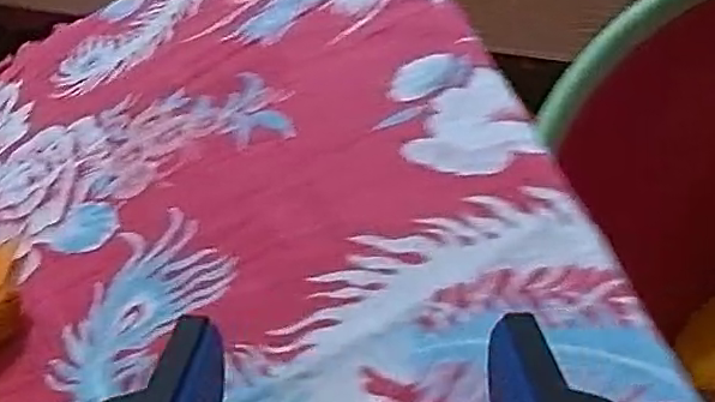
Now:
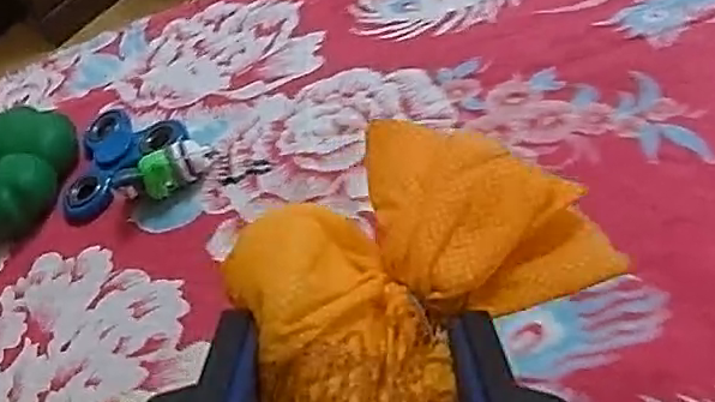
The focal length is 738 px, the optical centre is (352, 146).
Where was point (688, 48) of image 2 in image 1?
[293, 38]
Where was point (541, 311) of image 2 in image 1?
[143, 293]
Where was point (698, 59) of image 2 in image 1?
[300, 46]
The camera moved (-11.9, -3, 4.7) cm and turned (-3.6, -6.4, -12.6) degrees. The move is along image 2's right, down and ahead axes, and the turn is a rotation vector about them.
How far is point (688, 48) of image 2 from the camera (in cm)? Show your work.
Same point in image 1: (293, 38)
Lens distortion: too large to triangulate
Depth ≈ 28.8 cm
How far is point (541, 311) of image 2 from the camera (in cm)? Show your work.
Same point in image 1: (143, 293)
Lens distortion: too large to triangulate
Depth ≈ 22.9 cm
